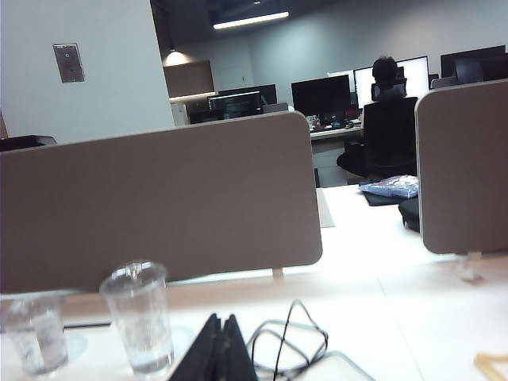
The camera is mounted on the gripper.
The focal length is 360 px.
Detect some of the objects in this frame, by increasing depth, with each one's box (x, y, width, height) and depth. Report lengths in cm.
clear plastic cup: [100, 260, 74, 115], 49.7 cm
clear plastic cup: [5, 295, 63, 81], 54.7 cm
brown desk divider: [416, 80, 92, 173], 66.0 cm
brown desk divider: [0, 113, 321, 180], 72.2 cm
black bag: [398, 197, 22, 35], 92.5 cm
clear plastic bag: [360, 175, 58, 23], 117.1 cm
metal wall plate: [53, 44, 31, 39], 212.6 cm
black office chair: [364, 97, 54, 80], 311.0 cm
computer monitor: [354, 56, 75, 53], 335.5 cm
computer monitor: [291, 75, 60, 41], 382.0 cm
ceiling light: [214, 12, 75, 17], 469.2 cm

